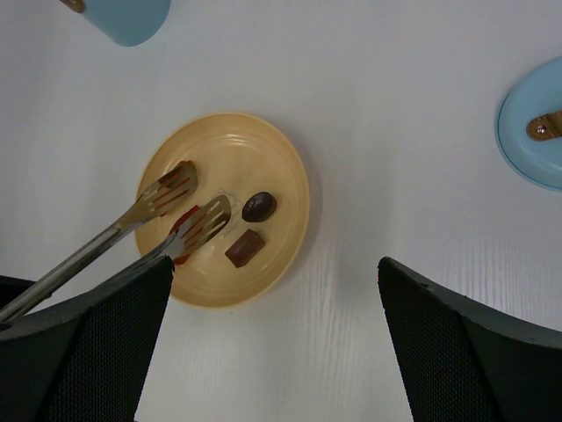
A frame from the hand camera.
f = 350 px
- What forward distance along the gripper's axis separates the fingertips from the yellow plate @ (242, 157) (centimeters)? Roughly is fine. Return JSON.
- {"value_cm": 20}
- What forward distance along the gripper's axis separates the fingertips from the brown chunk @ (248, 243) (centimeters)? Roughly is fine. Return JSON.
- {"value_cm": 11}
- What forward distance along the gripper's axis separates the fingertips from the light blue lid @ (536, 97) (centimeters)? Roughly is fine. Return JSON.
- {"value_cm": 16}
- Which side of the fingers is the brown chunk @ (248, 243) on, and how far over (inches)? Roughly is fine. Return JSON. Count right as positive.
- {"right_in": -1}
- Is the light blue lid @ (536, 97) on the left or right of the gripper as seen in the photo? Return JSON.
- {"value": "right"}
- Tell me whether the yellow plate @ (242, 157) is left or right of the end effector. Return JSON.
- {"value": "left"}
